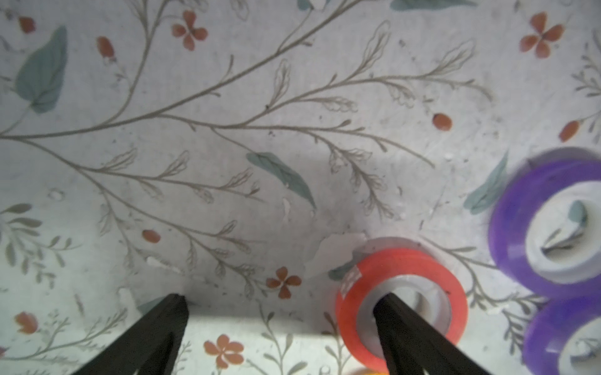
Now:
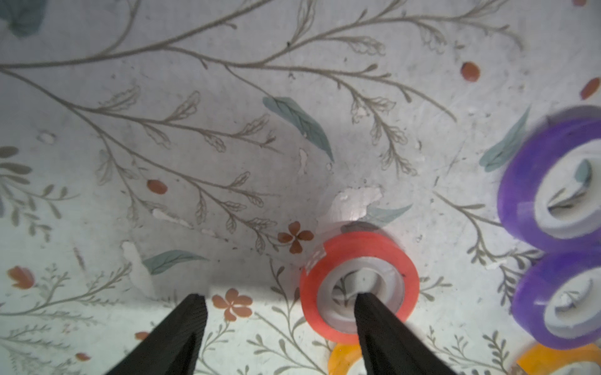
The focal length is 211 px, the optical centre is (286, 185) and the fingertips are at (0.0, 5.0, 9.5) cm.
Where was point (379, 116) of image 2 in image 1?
[357, 165]
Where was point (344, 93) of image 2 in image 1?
[322, 147]
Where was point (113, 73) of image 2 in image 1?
[114, 138]
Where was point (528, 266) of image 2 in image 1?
[534, 311]
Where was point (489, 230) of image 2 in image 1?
[485, 274]
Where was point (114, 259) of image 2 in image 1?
[111, 305]
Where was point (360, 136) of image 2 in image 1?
[340, 185]
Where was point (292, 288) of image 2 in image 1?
[283, 334]
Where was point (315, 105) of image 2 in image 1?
[295, 158]
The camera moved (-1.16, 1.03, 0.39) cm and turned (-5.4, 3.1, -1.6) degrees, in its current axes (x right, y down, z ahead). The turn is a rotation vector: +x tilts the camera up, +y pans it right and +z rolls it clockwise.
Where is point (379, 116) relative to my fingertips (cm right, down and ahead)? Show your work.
Same point in image 1: (357, 165)
Lens distortion: small
Without the rotation = (357, 165) rotated by (5.4, -3.1, 1.6) degrees = (346, 147)
Disparity in x = 346 - 379 = -33 px
Pixels from centre = 346 - 286 = 60 px
Depth = (focal length × move right - pixels from centre × move ahead) / disparity = (211 × (-1.16) - 60 × 0.39) / (-33) = (-244.76 - 23.4) / (-33) = -268.16 / (-33) = 8.1 cm
Right of the camera ≈ 3.6 cm
Down from the camera ≈ -2.5 cm
From the fingertips = (right, down, depth) - fingertips = (3.6, -2.5, 8.1) - (0.0, 5.0, 9.5) = (3.6, -7.5, -1.4) cm
If I closed now, would that point be between the fingertips? no
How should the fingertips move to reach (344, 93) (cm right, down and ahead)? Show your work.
Same point in image 1: (322, 147)
Lens distortion: small
Without the rotation = (322, 147) rotated by (5.4, -3.1, 1.6) degrees = (312, 127)
Disparity in y = 127 - 93 = 34 px
Pixels from centre = 127 - 185 = -58 px
Depth = (focal length × move down - pixels from centre × move ahead) / disparity = (211 × 1.03 - (-58) × 0.39) / 34 = (217.33 - (-22.62)) / 34 = 239.95 / 34 = 7.1 cm
Right of the camera ≈ 2.0 cm
Down from the camera ≈ -2.9 cm
From the fingertips = (right, down, depth) - fingertips = (2.0, -2.9, 7.1) - (0.0, 5.0, 9.5) = (2.0, -7.9, -2.4) cm
If I closed now, would that point be between the fingertips? no
